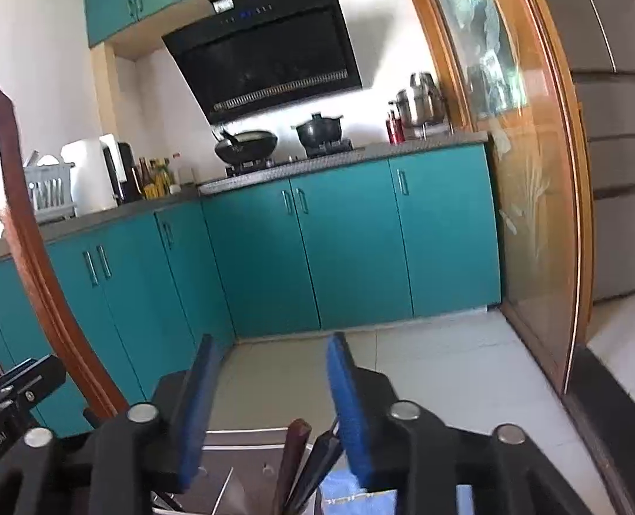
Find the distance between the point at column 552, row 74 and the camera.
It's about 2.2 feet away.
i need the depth for the point at column 88, row 33
4.5 feet or so.
Tell me which of the point at column 260, row 77 and the point at column 85, row 391 is more distant from the lens.
I'd go with the point at column 260, row 77.
Identify whichever of the point at column 322, row 325 and the point at column 131, row 285 lies farther from the camera.
The point at column 322, row 325 is further.
In this picture, how far from the camera is the point at column 473, row 238?
Depth: 4.6 feet.
